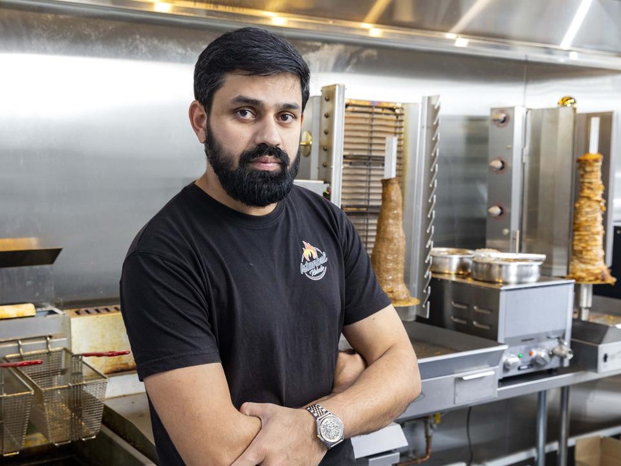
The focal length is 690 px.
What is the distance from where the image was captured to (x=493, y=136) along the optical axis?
3511 millimetres

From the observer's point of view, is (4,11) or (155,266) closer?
(155,266)

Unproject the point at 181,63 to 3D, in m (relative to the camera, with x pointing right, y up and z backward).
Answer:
(-0.51, 0.67, -2.72)

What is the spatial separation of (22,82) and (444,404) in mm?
1837

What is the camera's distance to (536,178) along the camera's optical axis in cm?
344

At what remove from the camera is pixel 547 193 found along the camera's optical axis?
3.39 meters

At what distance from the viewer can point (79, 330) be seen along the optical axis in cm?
233

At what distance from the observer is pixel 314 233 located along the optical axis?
5.01ft

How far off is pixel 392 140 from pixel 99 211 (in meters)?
1.12

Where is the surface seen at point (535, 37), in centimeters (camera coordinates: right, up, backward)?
(115, 100, -359)

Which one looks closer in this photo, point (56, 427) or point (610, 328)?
point (56, 427)

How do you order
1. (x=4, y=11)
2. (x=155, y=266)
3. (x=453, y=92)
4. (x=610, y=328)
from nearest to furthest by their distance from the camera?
(x=155, y=266) < (x=4, y=11) < (x=610, y=328) < (x=453, y=92)

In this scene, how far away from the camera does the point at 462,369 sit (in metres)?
2.47

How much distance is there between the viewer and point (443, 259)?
3039 mm

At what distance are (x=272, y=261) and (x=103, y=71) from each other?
1.46m

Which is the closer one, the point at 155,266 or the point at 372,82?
the point at 155,266

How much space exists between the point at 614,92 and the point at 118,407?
11.1 ft

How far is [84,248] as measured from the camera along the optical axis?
2.56m

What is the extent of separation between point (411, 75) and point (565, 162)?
0.84 meters

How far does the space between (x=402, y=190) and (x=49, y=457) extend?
1642mm

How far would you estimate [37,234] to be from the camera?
245cm

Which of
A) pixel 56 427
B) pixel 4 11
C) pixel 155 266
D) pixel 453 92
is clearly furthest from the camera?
pixel 453 92

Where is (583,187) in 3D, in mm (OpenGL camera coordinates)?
(1241, 208, -3204)
